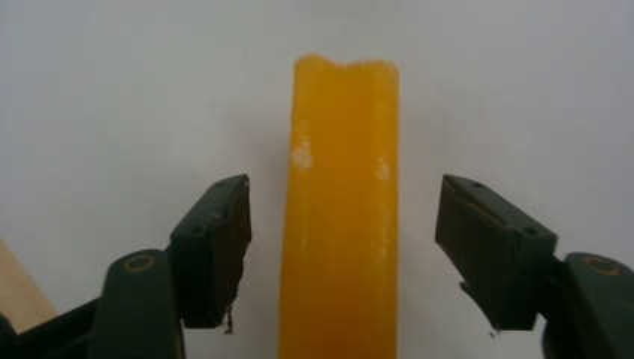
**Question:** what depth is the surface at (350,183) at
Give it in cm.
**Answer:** About 8.2 centimetres from the camera.

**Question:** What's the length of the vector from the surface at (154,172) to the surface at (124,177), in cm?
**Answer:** Approximately 1.4 centimetres.

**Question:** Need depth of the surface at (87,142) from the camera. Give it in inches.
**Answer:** That's 6.0 inches.

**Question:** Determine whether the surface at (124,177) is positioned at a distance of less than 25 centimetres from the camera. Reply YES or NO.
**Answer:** YES

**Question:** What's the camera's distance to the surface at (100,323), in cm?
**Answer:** 5.1 centimetres or so.

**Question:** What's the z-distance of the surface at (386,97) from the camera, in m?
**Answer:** The camera is 0.086 metres from the surface at (386,97).

